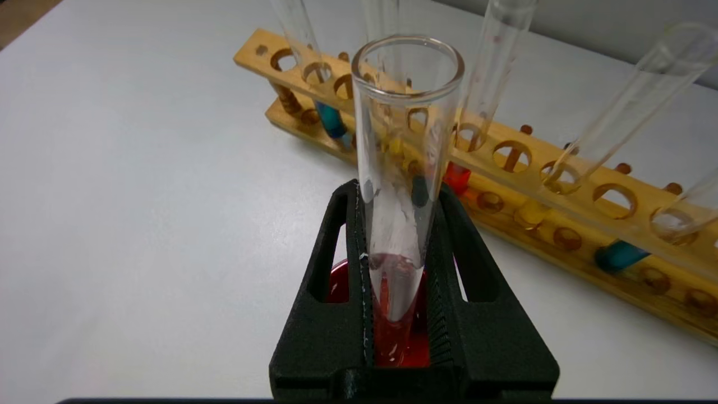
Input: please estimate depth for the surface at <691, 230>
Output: About 18.7 cm.
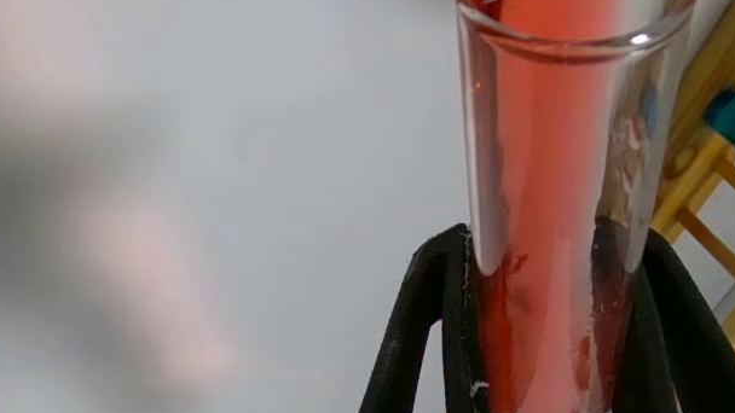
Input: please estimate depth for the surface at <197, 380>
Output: About 29.5 cm.
